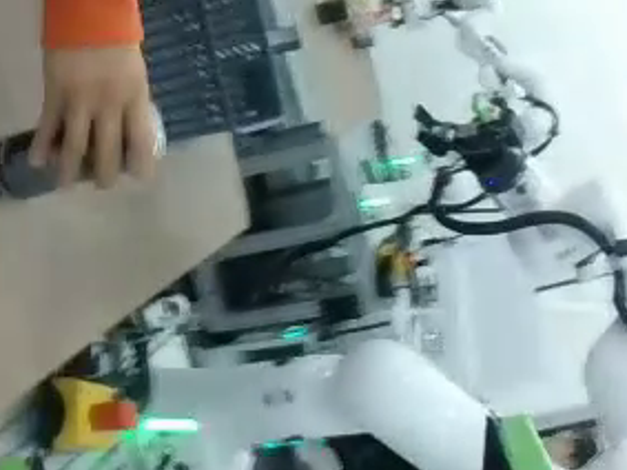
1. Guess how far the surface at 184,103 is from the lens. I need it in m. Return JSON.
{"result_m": 0.91}
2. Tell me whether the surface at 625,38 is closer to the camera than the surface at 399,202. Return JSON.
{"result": false}
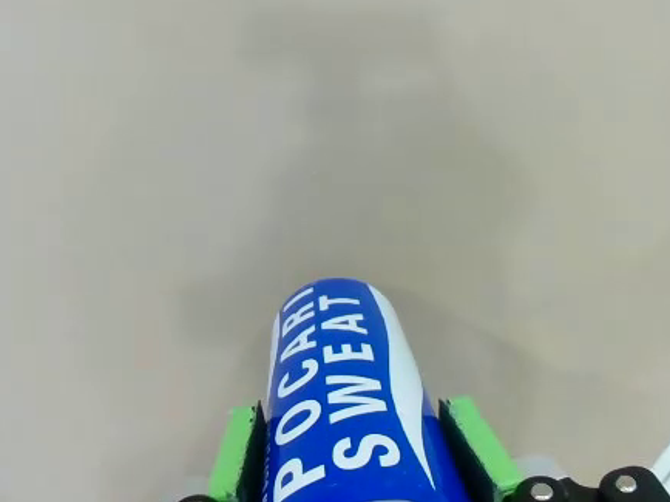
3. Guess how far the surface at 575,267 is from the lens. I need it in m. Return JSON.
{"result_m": 0.25}
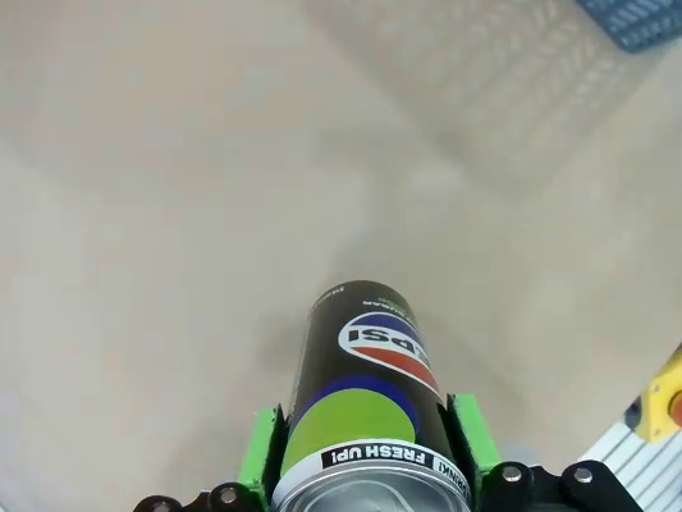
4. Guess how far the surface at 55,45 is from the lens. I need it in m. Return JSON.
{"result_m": 0.25}
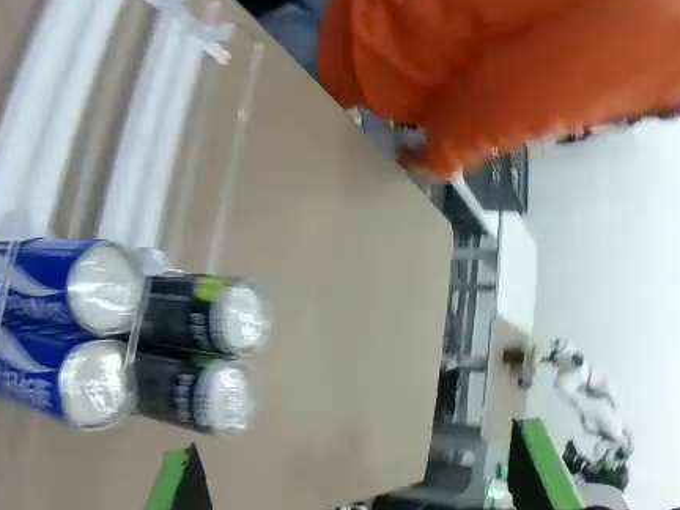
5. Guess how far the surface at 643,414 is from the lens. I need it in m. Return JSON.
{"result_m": 3.39}
